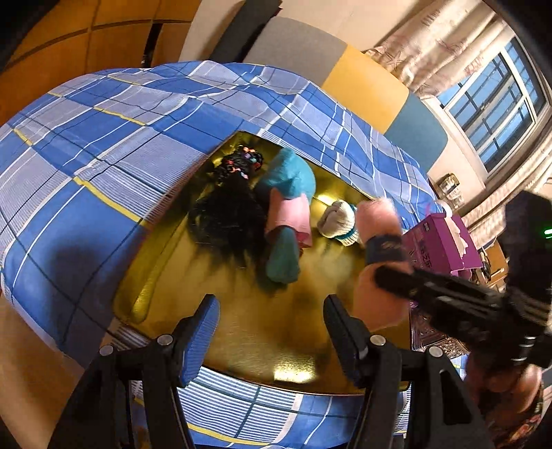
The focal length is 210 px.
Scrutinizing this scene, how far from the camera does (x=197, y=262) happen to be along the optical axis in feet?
0.64

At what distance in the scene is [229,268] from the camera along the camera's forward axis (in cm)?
20.6

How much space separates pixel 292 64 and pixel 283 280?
970mm

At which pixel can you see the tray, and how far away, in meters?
(269, 341), 0.182 meters

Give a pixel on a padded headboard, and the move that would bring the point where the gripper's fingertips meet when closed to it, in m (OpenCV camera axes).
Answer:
(362,79), offset (0.417, -0.776, 0.563)

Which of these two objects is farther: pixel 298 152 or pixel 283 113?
pixel 283 113

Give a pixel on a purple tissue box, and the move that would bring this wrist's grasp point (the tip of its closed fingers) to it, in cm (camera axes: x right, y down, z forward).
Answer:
(441, 245), offset (21.4, -3.0, 7.4)

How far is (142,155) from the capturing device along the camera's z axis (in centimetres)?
23.8

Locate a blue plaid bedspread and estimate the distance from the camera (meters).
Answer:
[103, 162], 0.203 meters

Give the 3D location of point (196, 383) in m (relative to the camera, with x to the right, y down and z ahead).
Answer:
(-0.061, 0.115, 0.137)

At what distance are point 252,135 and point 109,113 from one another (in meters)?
0.29

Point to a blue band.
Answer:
[385, 249]

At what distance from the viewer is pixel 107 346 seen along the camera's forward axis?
0.204 feet

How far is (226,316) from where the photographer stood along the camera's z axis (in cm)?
18.0

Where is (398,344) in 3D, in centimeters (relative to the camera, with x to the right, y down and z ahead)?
(14.9, 12.0, 19.3)

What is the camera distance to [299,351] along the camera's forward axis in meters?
0.19

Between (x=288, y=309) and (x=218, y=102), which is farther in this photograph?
(x=218, y=102)

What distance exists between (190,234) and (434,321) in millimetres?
218

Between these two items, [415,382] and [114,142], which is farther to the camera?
[114,142]

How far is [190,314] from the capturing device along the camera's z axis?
167mm

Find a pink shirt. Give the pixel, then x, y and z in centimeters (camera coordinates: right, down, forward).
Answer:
(286, 213), at (1.5, -2.6, 20.2)

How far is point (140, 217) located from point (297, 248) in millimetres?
167

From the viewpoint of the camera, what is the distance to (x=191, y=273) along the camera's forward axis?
0.19 meters
